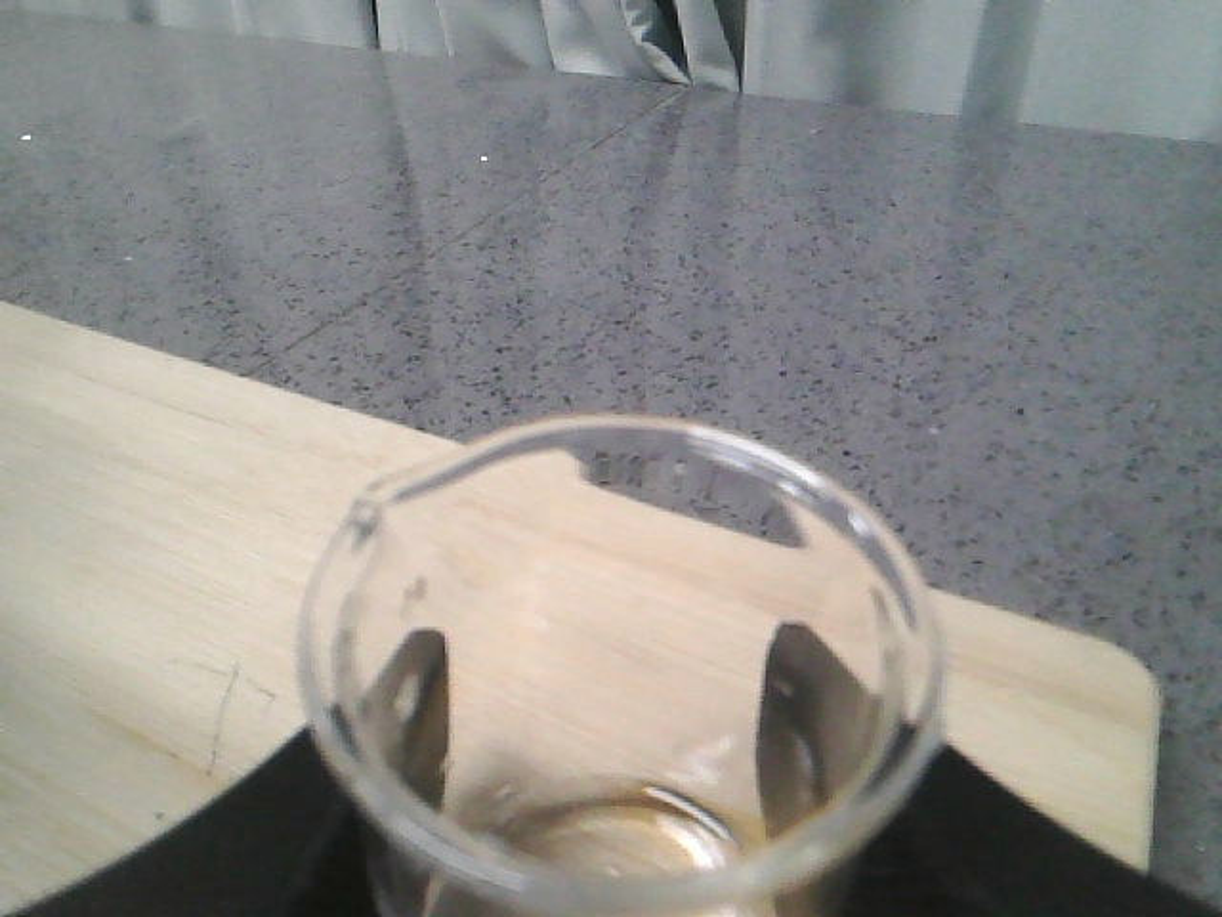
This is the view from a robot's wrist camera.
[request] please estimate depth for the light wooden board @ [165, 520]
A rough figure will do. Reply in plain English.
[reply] The light wooden board @ [165, 520] is at a depth of 18 centimetres.
